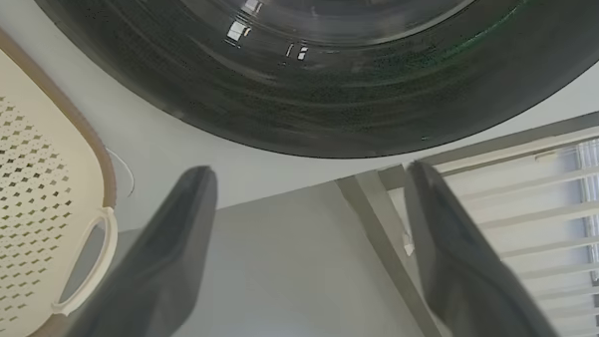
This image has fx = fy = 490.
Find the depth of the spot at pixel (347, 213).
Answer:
About 157.9 cm.
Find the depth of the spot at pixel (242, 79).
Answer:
About 38.8 cm.
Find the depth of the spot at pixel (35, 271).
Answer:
About 44.6 cm.
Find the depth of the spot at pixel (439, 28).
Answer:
About 35.7 cm.
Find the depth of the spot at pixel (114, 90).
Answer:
About 45.2 cm.
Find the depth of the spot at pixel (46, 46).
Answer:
About 42.0 cm.
